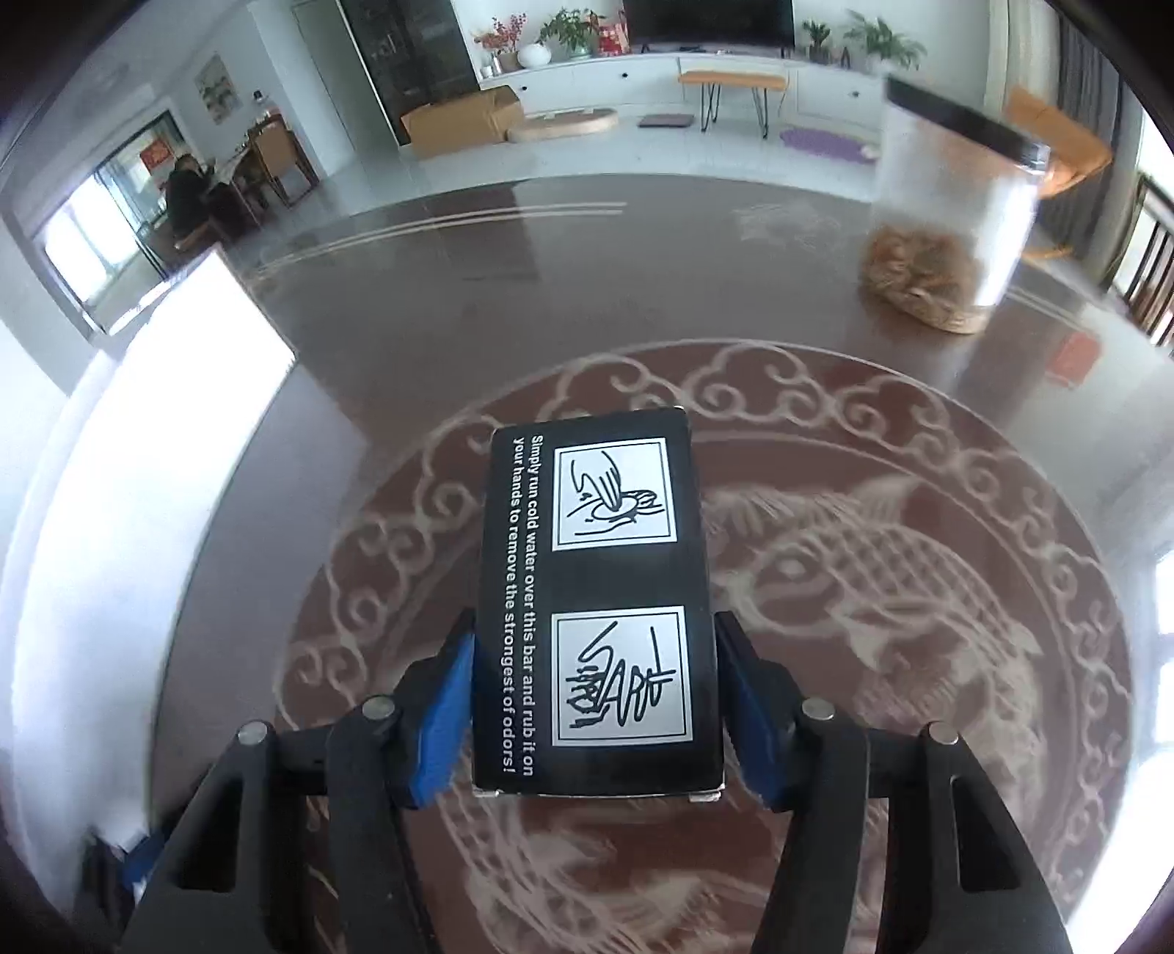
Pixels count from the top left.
the black box aperture needed: 2in.
the black box vs the big dark table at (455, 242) closest: The black box.
measured distance the big dark table to the black box at (594, 587): 11in.
